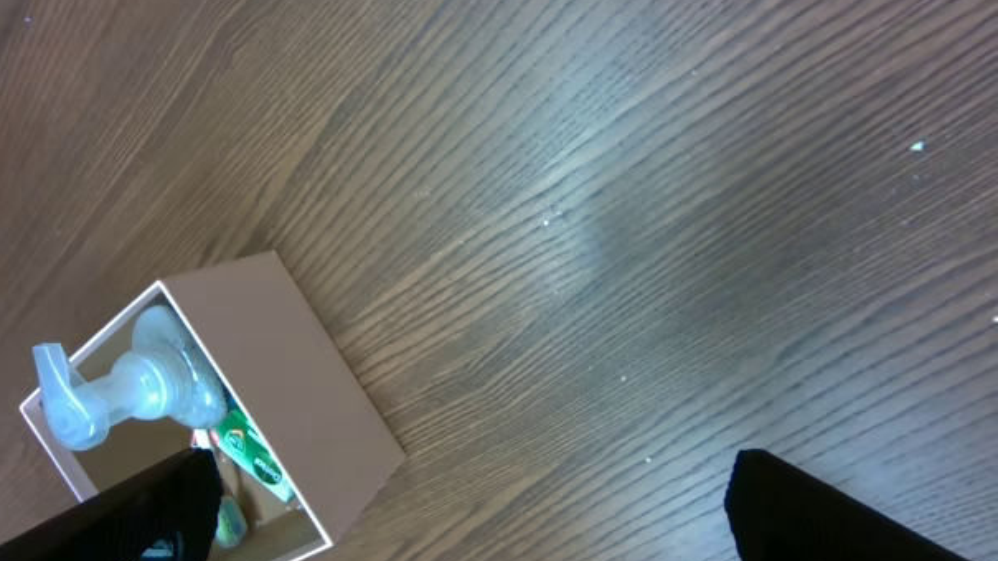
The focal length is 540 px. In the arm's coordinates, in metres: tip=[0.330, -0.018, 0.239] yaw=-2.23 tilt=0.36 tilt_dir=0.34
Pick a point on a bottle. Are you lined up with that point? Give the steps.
Bottle: at (160, 385)
Going straight down, the gripper lands at: (592, 251)
Gap right in the image ≈ -0.226 m
Gap up in the image ≈ -0.071 m
Image right, in the arm's axes = (cos(yaw), sin(yaw)) = (cos(-2.23), sin(-2.23)) = (-0.612, -0.790)
Image up, in the arm's axes = (-sin(yaw), cos(yaw)) = (0.790, -0.612)
Move = gap right × image right + gap up × image up = -0.226 × (-0.612, -0.790) + (-0.071) × (0.790, -0.612) = (0.082, 0.222) m
Target = tip + move = (0.330, -0.018) + (0.082, 0.222) = (0.412, 0.204) m
Distance to move = √(0.082² + 0.222²) = 0.237 m
Lined up (within 0.02 m)? 0.237 ≥ 0.02, so no
